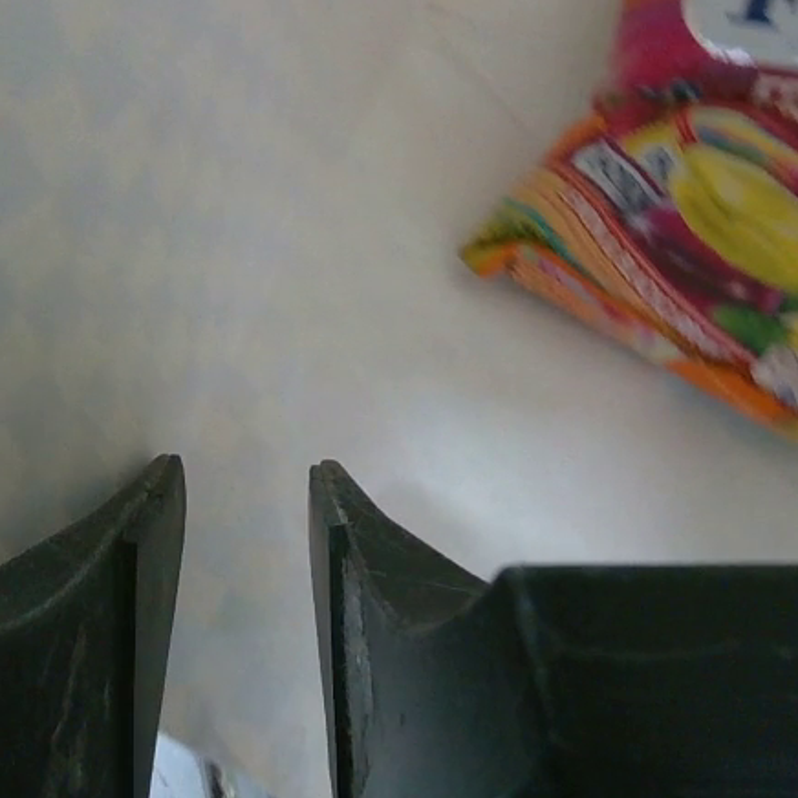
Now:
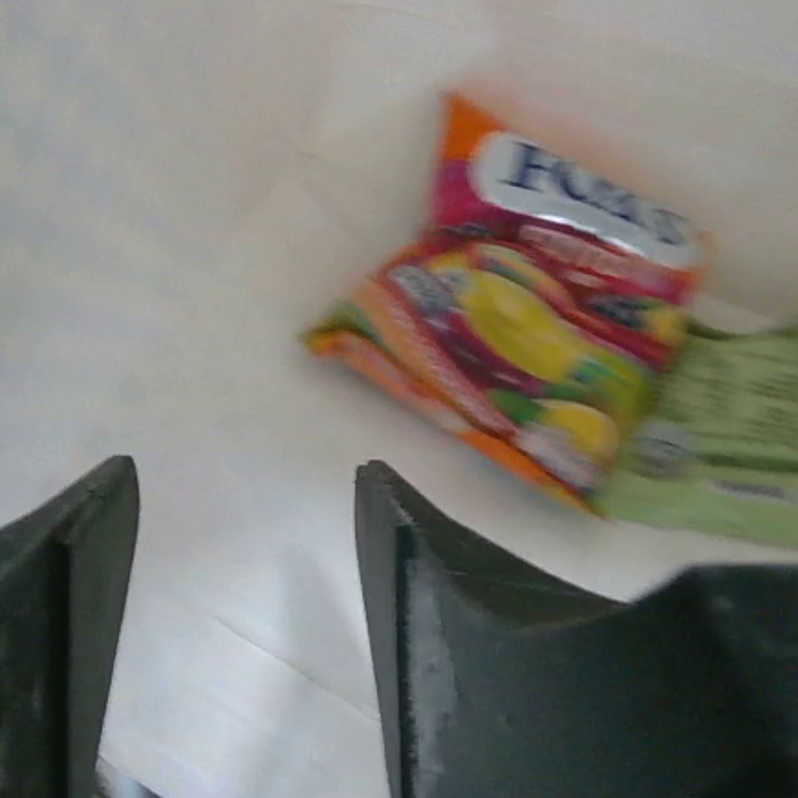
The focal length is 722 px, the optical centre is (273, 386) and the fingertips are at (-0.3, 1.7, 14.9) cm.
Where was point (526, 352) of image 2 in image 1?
[761, 253]
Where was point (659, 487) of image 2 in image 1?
out of view
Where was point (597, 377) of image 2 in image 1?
out of view
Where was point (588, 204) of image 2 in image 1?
out of view
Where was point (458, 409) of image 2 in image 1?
[668, 333]
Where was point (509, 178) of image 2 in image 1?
[740, 13]
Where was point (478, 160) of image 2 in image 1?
out of view
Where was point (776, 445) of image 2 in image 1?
out of view
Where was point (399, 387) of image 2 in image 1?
[592, 309]
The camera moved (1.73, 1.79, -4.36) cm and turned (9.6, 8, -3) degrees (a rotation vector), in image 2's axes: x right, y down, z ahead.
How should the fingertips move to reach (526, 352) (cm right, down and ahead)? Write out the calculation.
Same point in image 1: (761, 253)
Lens distortion: small
Without the rotation = (761, 253) rotated by (-9.6, -8, 3) degrees = (623, 402)
Disparity in x = 623 - 526 = 97 px
Pixels from centre = 623 - 273 = 350 px
Depth = (focal length * move right - pixels from centre * move ahead) / disparity = (722 * 1.73 - 350 * (-4.36)) / 97 = (1249.06 - (-1526)) / 97 = 2775.06 / 97 = 28.6 cm
Right of the camera = (x - centre x) * depth / focal length = (526 - 273) * 28.6 / 722 = 10.0 cm
Down from the camera = (y - centre y) * depth / focal length = (352 - 386) * 28.6 / 722 = -1.3 cm
Offset = (right, down, depth) - fingertips = (10.0, -1.3, 28.6) - (-0.3, 1.7, 14.9) = (10.3, -3.0, 13.7) cm
If I closed now, would that point be between the fingertips? no
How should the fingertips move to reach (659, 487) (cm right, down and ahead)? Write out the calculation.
Same point in image 1: out of view, so can't triangulate
Depth by eye ≈ 27.9 cm
Right of the camera ≈ 15.1 cm
Down from the camera ≈ 3.9 cm
Offset = (right, down, depth) - fingertips = (15.1, 3.9, 27.9) - (-0.3, 1.7, 14.9) = (15.4, 2.2, 13.0) cm
If I closed now, would that point be between the fingertips? no
